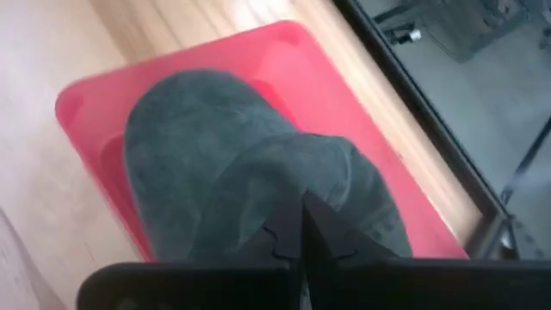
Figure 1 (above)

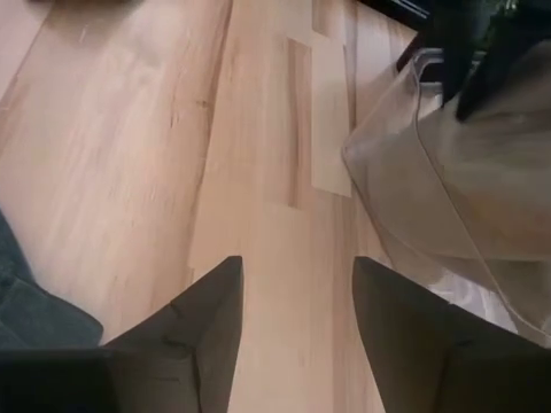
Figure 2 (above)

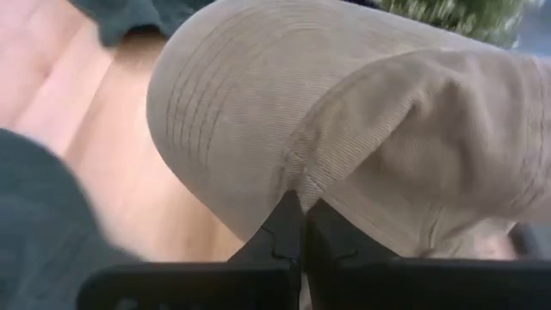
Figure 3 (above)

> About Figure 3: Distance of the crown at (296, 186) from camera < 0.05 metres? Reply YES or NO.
NO
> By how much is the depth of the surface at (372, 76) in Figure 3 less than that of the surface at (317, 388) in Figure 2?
0.15 metres
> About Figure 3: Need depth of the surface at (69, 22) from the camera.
0.30 metres
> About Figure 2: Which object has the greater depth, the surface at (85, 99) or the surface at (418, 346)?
the surface at (85, 99)
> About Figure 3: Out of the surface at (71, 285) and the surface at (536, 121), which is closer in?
the surface at (536, 121)
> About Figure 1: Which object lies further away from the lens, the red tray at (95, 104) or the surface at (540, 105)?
the surface at (540, 105)
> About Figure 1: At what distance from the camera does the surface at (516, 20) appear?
2.55 metres
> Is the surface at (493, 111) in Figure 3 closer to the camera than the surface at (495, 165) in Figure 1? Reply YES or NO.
YES
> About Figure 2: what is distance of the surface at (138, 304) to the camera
0.22 metres
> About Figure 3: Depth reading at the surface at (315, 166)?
0.10 metres
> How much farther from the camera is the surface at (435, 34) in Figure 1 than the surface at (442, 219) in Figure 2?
1.92 metres
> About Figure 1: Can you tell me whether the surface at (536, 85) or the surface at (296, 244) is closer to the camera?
the surface at (296, 244)
